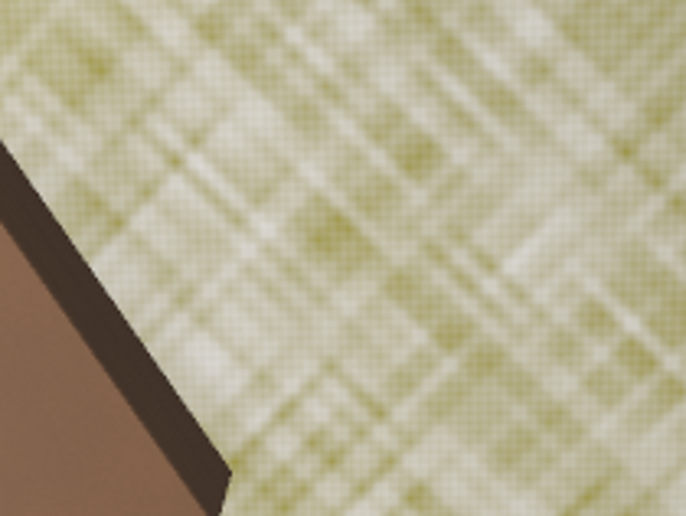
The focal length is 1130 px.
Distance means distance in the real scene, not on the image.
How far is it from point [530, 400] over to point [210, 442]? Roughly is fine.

2 in.

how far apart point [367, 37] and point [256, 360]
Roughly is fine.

2 in.

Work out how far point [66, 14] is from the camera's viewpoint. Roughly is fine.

7 in.

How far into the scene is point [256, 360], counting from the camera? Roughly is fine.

8 in.

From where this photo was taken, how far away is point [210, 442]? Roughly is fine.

8 in.

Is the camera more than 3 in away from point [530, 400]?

Yep.

